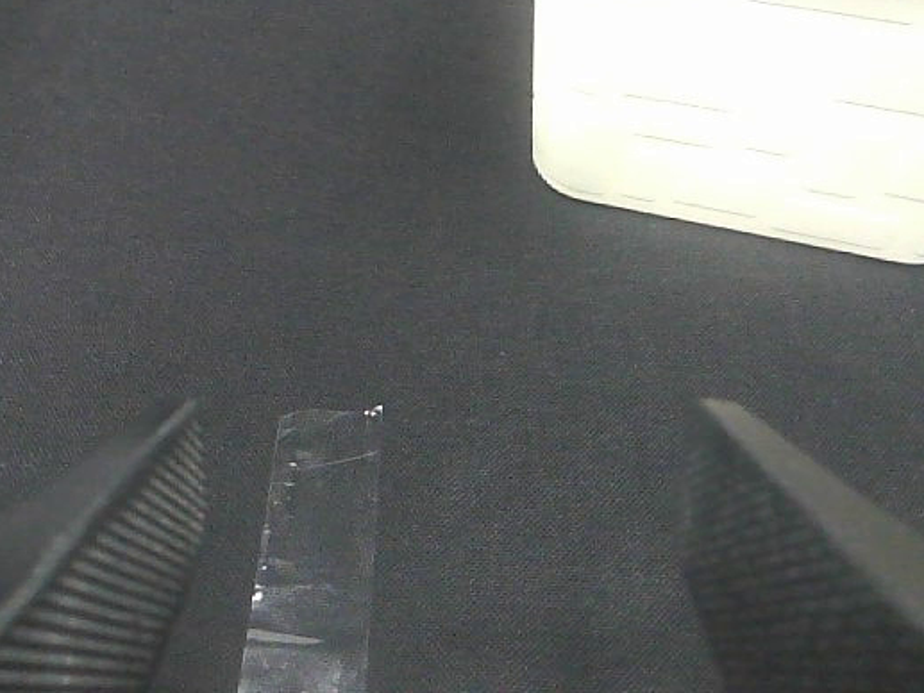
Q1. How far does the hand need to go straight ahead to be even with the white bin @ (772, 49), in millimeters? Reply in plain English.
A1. The forward offset of the white bin @ (772, 49) from the gripper's fingertips along the gripper's axis is 241 millimeters.

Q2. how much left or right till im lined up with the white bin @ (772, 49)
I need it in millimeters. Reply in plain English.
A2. The arm's lateral step to align the jaws with the white bin @ (772, 49) is 131 millimeters right.

